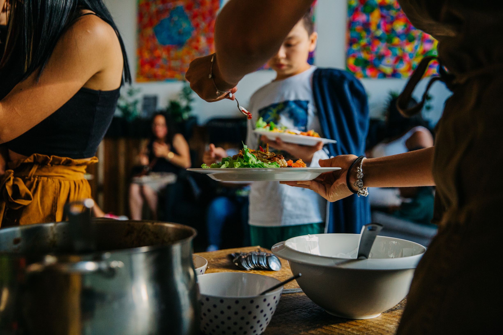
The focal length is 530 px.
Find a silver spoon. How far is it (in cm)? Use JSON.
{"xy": [281, 283], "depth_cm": 85.5}
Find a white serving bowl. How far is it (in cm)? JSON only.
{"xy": [351, 273], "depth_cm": 87.9}
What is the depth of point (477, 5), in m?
0.699
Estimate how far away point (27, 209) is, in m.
1.316
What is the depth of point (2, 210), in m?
1.296
